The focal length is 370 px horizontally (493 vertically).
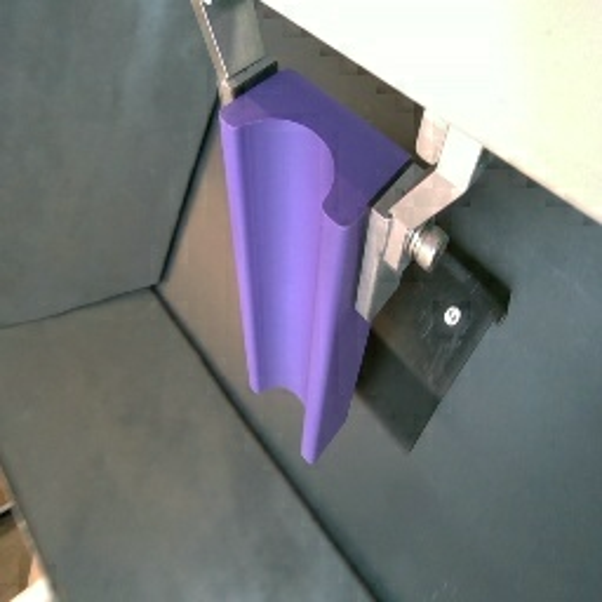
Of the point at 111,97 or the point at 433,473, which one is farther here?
the point at 111,97

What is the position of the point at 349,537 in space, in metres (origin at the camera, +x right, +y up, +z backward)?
(0.051, -0.164, -0.337)

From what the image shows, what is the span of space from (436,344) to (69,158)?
0.37 metres

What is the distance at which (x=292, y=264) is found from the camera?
6.75 inches

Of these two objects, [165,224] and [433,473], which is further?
[165,224]

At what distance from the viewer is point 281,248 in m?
0.17

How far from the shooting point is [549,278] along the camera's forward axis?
0.780 feet

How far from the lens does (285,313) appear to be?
0.632 ft

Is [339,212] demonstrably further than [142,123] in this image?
No

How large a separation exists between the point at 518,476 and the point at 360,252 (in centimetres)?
22.2

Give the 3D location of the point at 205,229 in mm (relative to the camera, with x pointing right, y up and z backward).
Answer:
(-94, 57, -392)

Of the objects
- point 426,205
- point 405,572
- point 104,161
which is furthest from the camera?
point 104,161

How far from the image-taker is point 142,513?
35.3 centimetres

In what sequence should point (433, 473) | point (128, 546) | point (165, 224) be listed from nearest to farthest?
1. point (433, 473)
2. point (128, 546)
3. point (165, 224)

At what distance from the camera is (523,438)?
0.25 meters

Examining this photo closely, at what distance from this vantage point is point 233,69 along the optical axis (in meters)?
0.13

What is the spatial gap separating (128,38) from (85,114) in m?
0.07

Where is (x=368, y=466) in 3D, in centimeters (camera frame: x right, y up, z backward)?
(6.5, -10.9, -32.0)

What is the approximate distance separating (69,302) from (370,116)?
1.219 feet

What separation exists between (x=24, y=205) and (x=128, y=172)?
0.11m

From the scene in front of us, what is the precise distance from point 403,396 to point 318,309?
6.47 inches

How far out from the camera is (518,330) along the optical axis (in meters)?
0.25

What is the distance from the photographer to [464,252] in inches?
10.36
